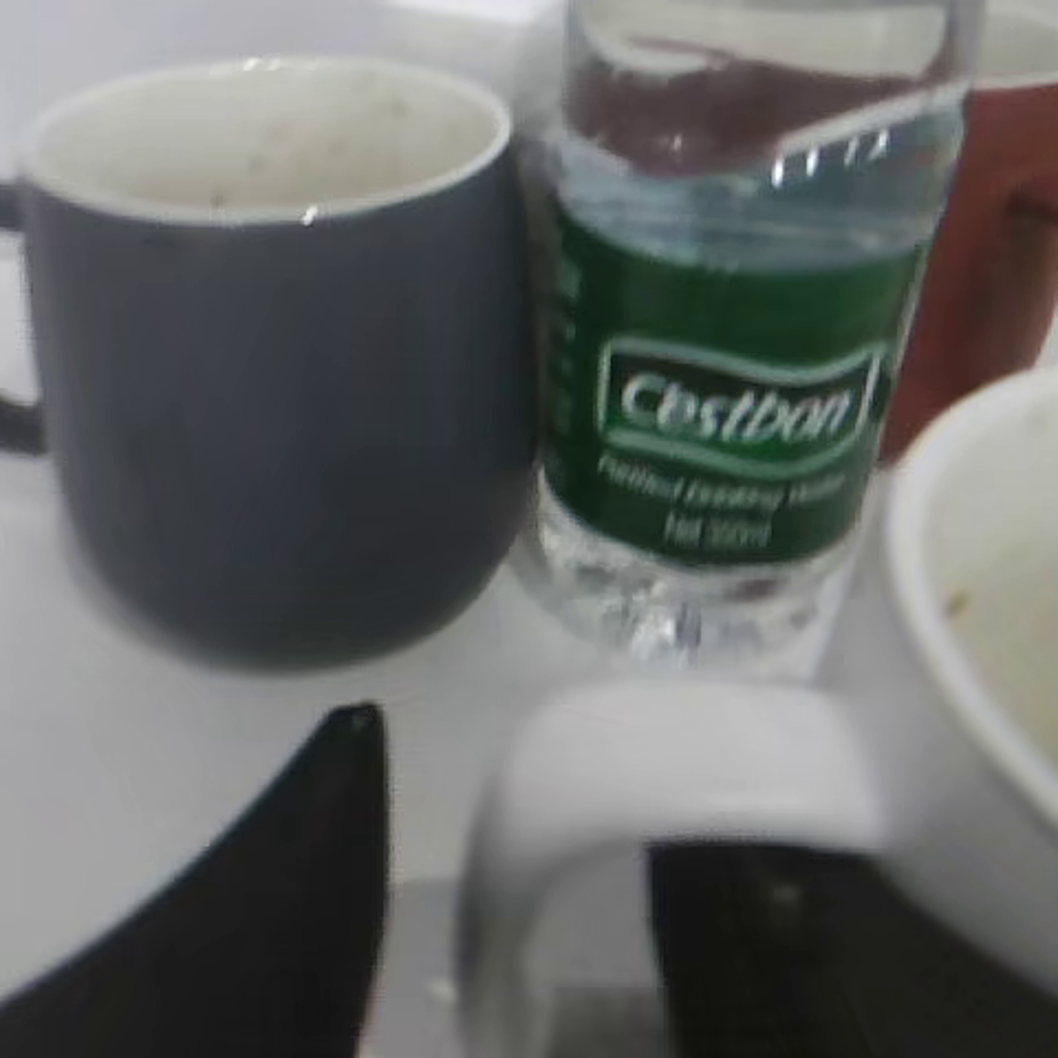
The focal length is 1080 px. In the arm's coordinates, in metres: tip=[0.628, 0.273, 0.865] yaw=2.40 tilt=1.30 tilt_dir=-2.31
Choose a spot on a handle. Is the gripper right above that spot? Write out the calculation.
Handle: pixel (668, 761)
Spot straight below the gripper: (505, 970)
Gap right in the picture ≈ 0.014 m
Gap up in the picture ≈ -0.010 m (measured in the arm's xy plane; from this camera angle, the point appears above the landing spot)
Picture right, in the arm's axes = (cos(yaw), sin(yaw)) = (cos(2.40), sin(2.40)) = (-0.737, 0.675)
Picture up, in the arm's axes = (-sin(yaw), cos(yaw)) = (-0.675, -0.737)
Move = gap right × picture right + gap up × picture up = 0.014 × (-0.737, 0.675) + (-0.010) × (-0.675, -0.737) = (-0.004, 0.017) m
Target = tip + move = (0.628, 0.273) + (-0.004, 0.017) = (0.624, 0.290) m
Distance to move = √((-0.004)² + 0.017²) = 0.017 m
Lined up (within 0.02 m)? 0.017 < 0.02, so yes
